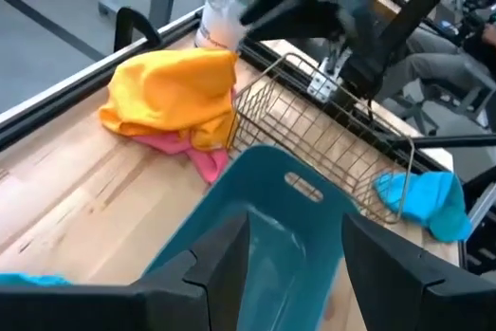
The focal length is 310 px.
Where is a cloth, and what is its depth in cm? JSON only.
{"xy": [169, 86], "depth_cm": 43.5}
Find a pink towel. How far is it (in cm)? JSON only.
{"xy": [211, 160], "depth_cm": 49.7}
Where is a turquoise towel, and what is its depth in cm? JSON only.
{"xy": [434, 203], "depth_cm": 60.4}
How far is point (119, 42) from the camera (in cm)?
60.4
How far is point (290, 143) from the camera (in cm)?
60.5
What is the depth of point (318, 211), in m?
0.437
